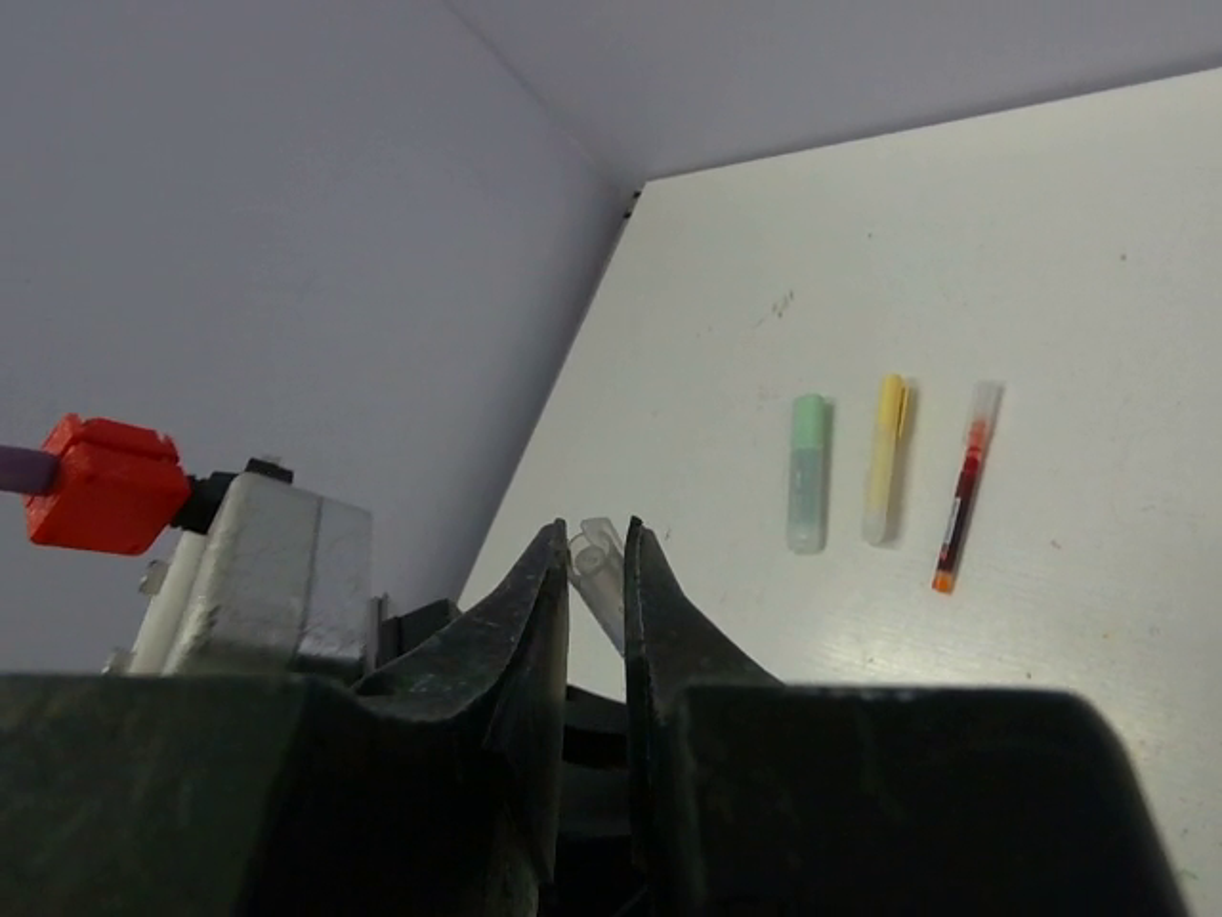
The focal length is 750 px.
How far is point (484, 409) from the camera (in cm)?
78.3
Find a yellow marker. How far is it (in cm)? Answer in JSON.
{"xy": [892, 396], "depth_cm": 51.0}
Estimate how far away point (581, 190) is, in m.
0.85
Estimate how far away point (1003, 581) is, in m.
0.43
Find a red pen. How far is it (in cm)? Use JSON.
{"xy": [986, 400], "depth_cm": 48.4}
